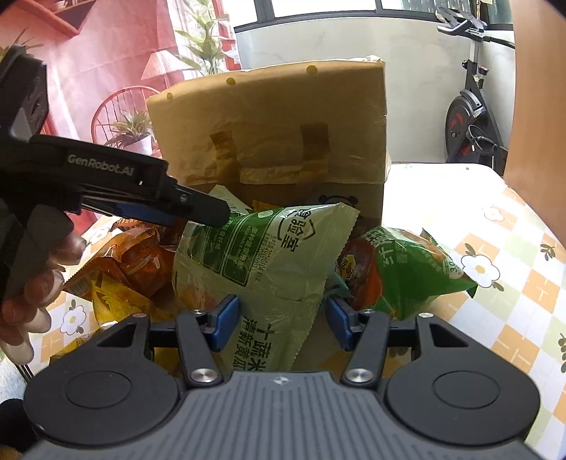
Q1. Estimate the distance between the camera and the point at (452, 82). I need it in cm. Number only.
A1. 120.8

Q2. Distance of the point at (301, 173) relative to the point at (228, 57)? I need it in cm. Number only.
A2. 133.4

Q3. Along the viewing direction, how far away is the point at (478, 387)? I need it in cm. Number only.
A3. 4.0

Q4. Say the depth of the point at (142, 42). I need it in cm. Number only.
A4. 83.0

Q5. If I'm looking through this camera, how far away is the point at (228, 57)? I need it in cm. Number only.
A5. 121.4

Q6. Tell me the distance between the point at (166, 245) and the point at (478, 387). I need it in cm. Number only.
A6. 27.4

